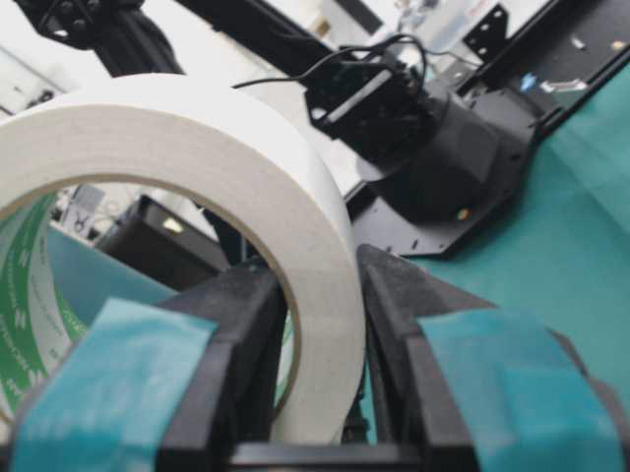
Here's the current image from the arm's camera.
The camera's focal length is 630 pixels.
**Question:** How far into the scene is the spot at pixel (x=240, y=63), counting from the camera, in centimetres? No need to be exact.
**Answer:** 298 cm

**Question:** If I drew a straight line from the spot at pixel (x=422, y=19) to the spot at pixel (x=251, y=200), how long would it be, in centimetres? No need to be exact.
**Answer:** 338 cm

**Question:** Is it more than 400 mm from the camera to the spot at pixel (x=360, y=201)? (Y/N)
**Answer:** Y

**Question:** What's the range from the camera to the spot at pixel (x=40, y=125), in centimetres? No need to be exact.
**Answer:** 12 cm

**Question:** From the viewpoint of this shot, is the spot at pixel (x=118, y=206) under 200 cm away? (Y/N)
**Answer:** N

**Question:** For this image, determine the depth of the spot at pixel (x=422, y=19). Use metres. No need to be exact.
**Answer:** 3.26 m

